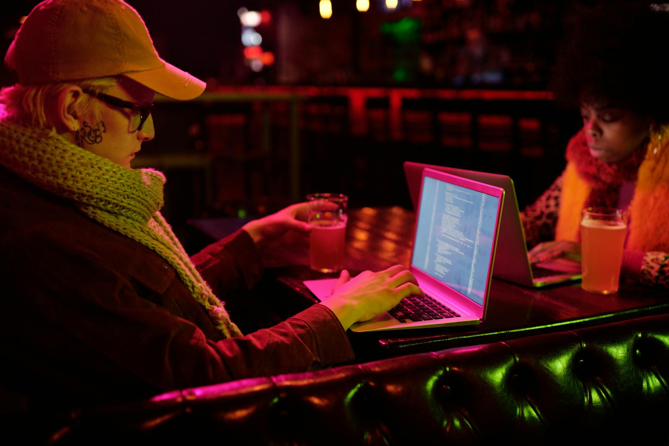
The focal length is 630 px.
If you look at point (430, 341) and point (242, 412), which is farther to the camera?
point (430, 341)

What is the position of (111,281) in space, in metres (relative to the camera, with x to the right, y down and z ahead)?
(-0.38, 0.10, 1.09)

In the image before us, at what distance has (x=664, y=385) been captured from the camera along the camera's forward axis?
4.32 ft

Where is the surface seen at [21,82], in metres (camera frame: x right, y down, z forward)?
(-0.61, -0.28, 1.25)

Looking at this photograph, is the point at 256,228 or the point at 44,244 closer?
the point at 44,244

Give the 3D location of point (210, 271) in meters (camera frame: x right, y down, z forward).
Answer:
(-0.35, 0.14, 1.78)

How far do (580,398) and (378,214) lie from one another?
161 cm

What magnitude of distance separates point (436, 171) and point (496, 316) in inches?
17.8

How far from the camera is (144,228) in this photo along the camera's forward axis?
4.26 ft

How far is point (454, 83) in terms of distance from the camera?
649 centimetres

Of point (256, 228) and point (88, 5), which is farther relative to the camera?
point (256, 228)

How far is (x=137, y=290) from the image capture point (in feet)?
4.01

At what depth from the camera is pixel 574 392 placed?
123cm

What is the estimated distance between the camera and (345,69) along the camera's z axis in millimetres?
11789

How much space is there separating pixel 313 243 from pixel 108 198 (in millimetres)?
750

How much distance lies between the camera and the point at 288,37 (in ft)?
45.1

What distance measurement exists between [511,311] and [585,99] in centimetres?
98

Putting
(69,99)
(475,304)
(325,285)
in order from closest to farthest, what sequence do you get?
(69,99), (475,304), (325,285)

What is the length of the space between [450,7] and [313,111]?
2324 mm

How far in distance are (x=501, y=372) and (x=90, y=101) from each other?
3.10 ft

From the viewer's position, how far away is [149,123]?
1348 millimetres

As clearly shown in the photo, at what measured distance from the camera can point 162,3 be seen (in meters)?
9.50

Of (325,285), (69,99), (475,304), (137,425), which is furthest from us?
(325,285)
